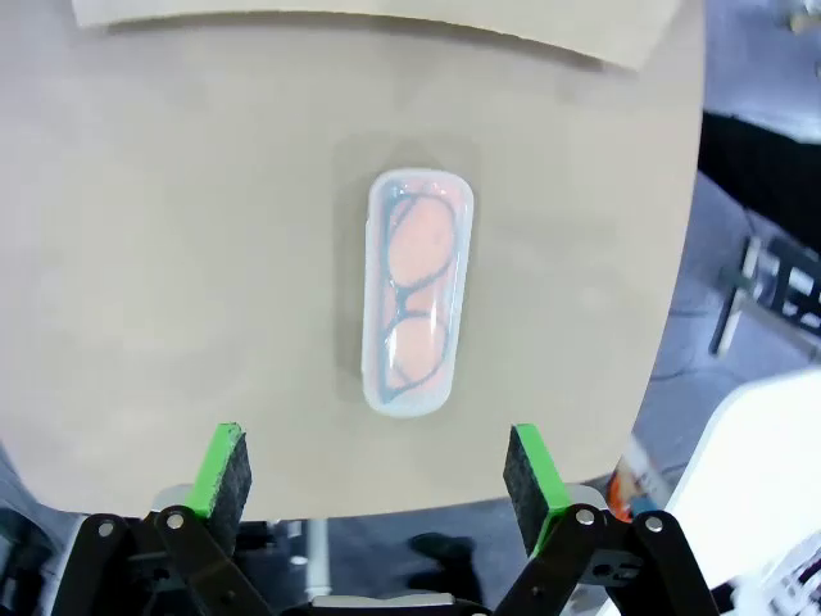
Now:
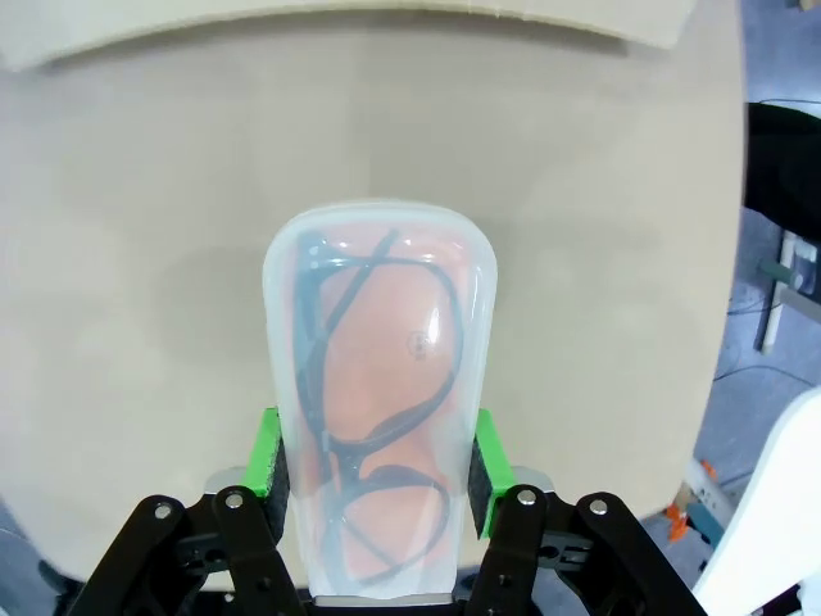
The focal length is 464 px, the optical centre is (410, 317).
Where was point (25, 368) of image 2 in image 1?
[46, 297]
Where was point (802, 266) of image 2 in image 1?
[763, 277]
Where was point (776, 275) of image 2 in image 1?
[737, 282]
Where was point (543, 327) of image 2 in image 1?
[510, 291]
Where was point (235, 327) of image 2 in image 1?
[253, 268]
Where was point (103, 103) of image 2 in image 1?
[159, 65]
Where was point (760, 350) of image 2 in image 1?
[714, 354]
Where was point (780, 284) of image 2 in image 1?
[740, 291]
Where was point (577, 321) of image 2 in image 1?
[539, 289]
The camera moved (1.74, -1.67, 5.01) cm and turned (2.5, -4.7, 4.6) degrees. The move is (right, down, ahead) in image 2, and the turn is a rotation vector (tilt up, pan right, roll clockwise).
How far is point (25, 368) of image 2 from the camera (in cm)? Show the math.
In image 1: (46, 297)
Lens distortion: too large to triangulate
Depth by eye ≈ 23.0 cm
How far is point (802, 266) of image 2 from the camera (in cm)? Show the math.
In image 1: (763, 277)
Lens distortion: too large to triangulate
Depth by eye ≈ 131.5 cm
